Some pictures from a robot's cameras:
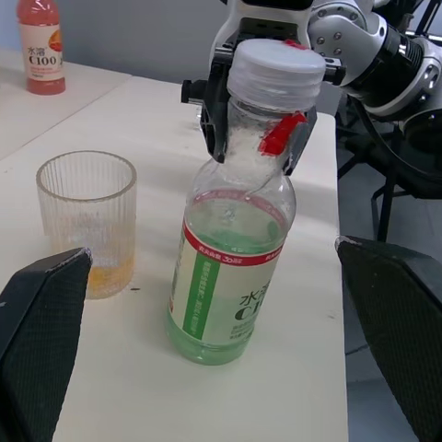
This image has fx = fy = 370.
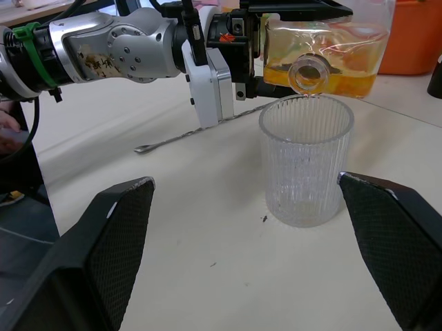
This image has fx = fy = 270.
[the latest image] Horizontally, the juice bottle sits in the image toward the right.
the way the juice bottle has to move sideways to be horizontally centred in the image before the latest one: right.
